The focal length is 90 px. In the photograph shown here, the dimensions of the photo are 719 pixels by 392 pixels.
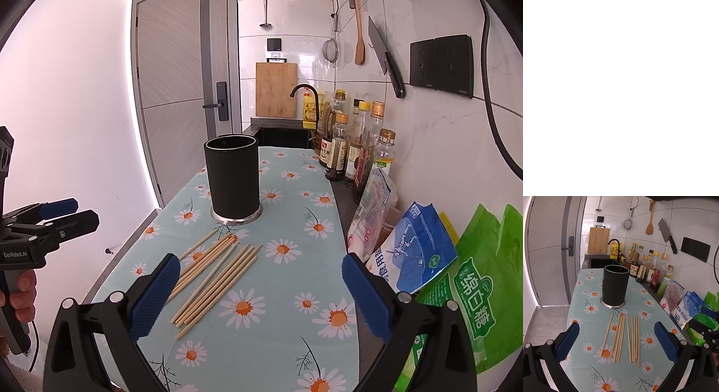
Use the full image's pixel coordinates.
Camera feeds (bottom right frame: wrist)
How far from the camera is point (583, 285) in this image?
1.707ft

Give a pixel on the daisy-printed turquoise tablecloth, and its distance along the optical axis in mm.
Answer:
(589, 328), 294 mm

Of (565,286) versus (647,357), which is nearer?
(647,357)

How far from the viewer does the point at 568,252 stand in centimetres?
102.1

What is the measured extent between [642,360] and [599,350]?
0.442 feet

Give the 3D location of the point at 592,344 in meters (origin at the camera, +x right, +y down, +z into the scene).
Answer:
(-0.088, 0.154, 0.248)

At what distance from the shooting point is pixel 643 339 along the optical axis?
290 mm

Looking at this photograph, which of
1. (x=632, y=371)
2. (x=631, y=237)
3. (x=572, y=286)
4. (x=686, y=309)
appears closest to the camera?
(x=632, y=371)

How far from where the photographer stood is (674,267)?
18.41 inches

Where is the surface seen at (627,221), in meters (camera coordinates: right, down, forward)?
(0.084, -0.892, 0.894)

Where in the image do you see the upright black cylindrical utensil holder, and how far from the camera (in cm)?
(615, 286), 34.8 cm

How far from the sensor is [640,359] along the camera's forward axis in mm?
227

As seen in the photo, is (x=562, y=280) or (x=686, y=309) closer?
(x=686, y=309)

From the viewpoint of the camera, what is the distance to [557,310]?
135.8cm

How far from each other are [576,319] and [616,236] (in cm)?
116.6

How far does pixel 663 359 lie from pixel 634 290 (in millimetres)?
417

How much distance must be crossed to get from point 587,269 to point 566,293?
87.9 cm

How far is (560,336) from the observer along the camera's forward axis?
0.226 feet

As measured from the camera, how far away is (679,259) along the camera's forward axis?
428mm
